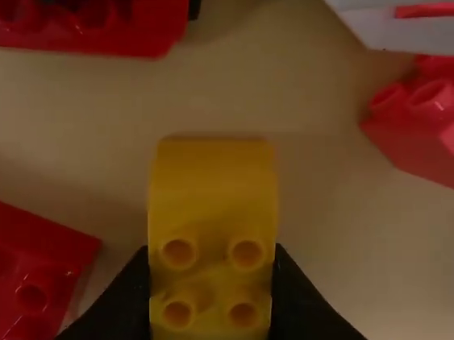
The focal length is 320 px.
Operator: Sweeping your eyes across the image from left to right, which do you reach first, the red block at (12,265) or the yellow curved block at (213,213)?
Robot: The red block
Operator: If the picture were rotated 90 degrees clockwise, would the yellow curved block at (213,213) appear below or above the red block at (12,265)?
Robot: Below
